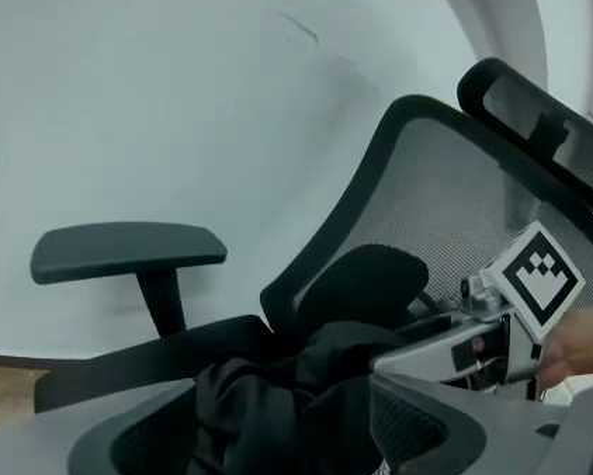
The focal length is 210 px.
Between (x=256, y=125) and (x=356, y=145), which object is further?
(x=356, y=145)

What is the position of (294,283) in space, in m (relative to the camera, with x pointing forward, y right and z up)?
(0.374, -0.003, -0.082)

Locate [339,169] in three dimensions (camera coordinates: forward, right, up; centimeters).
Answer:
(44.8, 9.0, 14.5)

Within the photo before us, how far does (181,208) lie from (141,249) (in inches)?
5.80

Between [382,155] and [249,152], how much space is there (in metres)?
0.231

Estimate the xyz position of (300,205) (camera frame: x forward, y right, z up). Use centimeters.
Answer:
(45.9, 0.8, 6.8)

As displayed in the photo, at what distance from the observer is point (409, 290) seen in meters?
0.290

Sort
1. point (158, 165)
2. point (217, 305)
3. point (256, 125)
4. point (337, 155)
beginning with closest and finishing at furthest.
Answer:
point (158, 165), point (256, 125), point (337, 155), point (217, 305)

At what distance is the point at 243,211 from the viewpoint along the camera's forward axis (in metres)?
0.408

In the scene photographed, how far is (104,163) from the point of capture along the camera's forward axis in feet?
0.801

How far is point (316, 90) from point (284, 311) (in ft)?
1.318

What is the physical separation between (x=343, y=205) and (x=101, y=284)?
1.612 feet

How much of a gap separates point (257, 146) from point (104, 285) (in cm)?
40.1

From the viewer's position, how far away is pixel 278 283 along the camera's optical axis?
1.261ft

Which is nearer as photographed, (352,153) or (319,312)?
(319,312)

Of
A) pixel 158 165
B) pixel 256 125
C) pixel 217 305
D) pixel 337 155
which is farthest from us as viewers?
pixel 217 305

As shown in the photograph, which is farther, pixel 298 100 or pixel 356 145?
pixel 356 145

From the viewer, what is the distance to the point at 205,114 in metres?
0.286

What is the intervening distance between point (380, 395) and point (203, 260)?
0.857 feet

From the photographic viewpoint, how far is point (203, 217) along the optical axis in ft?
1.224

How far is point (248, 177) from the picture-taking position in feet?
1.225

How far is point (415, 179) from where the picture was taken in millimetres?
337

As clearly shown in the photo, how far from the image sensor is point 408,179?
34.3 cm
